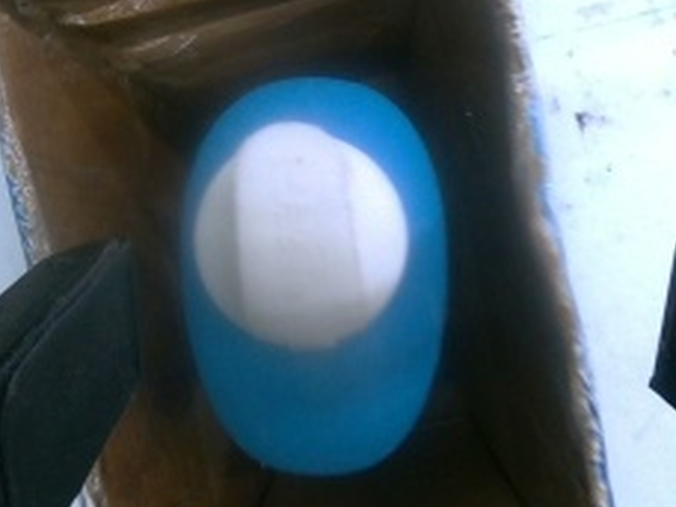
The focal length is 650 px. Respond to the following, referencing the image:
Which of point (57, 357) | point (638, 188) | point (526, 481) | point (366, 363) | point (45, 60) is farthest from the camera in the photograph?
point (638, 188)

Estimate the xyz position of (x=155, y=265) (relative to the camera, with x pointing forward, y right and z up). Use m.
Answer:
(0.184, -0.052, -0.003)

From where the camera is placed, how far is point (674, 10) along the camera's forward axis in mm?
285

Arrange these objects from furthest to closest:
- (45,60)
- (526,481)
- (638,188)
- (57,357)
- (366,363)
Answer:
1. (638,188)
2. (526,481)
3. (45,60)
4. (366,363)
5. (57,357)

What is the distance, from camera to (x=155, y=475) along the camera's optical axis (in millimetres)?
156

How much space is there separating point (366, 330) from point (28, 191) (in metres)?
0.076

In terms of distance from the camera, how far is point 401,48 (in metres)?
0.229

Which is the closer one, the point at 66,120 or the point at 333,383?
the point at 333,383

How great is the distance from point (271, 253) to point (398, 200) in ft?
0.074

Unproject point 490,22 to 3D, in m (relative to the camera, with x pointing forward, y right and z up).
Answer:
(0.123, 0.030, 0.045)

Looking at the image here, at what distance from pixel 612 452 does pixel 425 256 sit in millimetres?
215

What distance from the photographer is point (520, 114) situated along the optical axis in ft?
0.400

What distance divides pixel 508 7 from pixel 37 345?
0.327 feet

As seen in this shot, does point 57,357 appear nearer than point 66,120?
Yes

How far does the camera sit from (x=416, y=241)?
0.386 feet

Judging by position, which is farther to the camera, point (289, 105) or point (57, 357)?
point (289, 105)

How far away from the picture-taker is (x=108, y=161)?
168 mm

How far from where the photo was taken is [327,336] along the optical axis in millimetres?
99

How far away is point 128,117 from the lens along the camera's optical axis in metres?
0.190

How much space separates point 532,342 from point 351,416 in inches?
1.65

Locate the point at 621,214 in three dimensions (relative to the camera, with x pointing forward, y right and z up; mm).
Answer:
(287, 126, 17)

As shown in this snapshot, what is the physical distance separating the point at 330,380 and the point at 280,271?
1.39 inches

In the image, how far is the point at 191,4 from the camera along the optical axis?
0.541 feet
